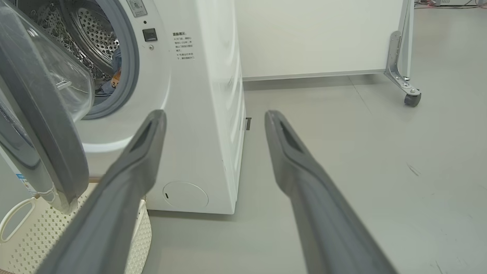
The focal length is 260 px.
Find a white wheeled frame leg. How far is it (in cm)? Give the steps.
Location: (412, 94)
Edge pixels: (389, 42), (410, 106)
Size in pixels = √((410 - 389)² + (106 - 42)²) = 67 px
Physical size ≈ 24.6 cm
Depth = focal length × physical size / size in pixels = 260 × 24.6 / 67 = 95.5 cm
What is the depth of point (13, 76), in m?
0.216
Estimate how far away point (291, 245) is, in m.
0.557
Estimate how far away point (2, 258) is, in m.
0.478
